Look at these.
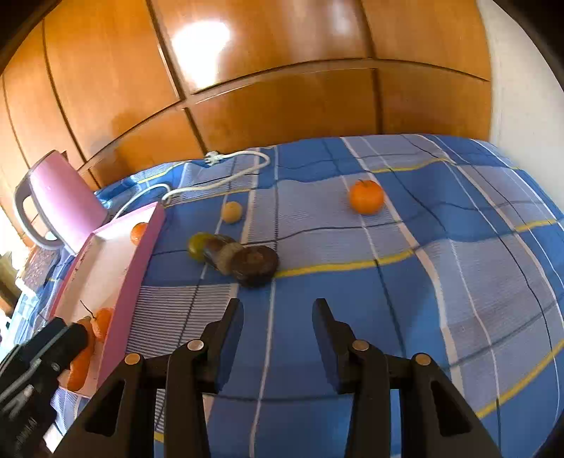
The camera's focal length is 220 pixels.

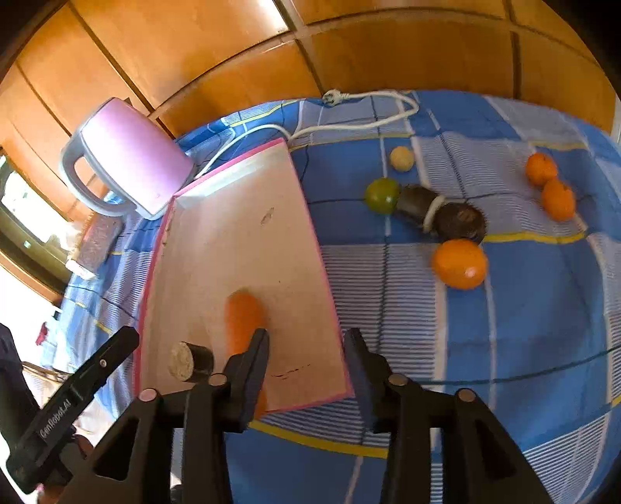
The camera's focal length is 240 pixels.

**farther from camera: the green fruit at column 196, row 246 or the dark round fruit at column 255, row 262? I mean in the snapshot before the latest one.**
The green fruit is the farther one.

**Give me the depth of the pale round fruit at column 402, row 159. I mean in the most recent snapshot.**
It's 0.21 metres away.

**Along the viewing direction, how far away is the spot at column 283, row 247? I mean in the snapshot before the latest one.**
Approximately 0.22 metres.

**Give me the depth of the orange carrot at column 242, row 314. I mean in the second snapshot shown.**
It's 0.17 metres away.

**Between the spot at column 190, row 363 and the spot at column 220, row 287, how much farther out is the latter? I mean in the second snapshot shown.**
0.06 metres more distance.

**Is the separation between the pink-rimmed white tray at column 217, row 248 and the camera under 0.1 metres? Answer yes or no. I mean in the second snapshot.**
No

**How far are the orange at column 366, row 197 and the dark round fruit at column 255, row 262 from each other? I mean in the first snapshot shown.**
I get 0.13 metres.

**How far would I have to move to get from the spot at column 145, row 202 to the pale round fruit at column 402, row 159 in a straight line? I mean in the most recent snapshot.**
Around 0.40 metres.

